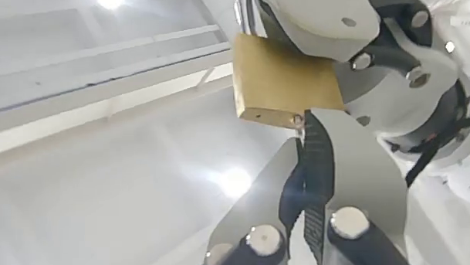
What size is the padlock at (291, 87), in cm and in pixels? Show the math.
Actual size ≈ 4.2 cm
Edge pixels: (233, 73), (342, 99)
Size in the image = √((342 - 233)² + (99 - 73)²) = 112 px
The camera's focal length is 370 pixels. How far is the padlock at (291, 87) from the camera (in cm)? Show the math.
Distance from the camera = focal length × actual size / size in the image = 370 × 4.2 / 112 = 13.9 cm
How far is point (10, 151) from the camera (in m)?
2.669
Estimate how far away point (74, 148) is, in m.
2.997
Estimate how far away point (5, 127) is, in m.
2.504
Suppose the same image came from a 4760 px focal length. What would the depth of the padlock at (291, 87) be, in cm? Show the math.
Distance from the camera = focal length × actual size / size in the image = 4760 × 4.2 / 112 = 178.5 cm
